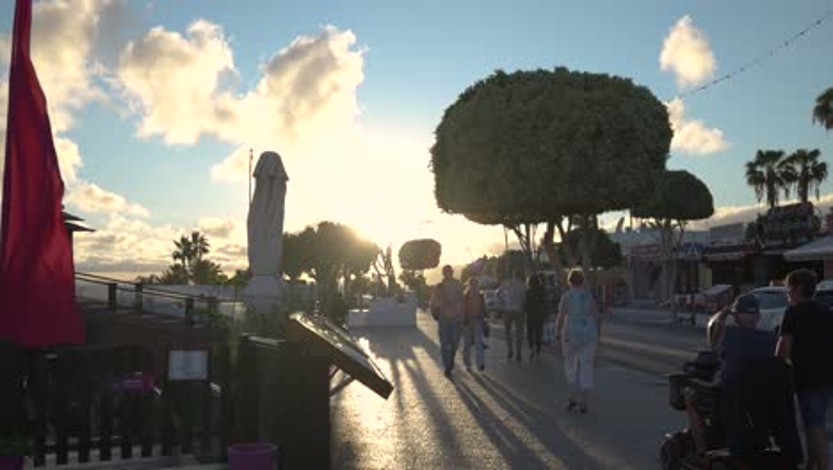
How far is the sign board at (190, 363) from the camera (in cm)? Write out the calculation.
Edges: (168, 365), (208, 365)
True size ~ 31.2 cm
Size in the image = 208 - 168 = 40 px
Focal length ~ 880 px
Distance from the camera = focal length * true size / size in the image = 880 * 31.2 / 40 = 686.4 cm
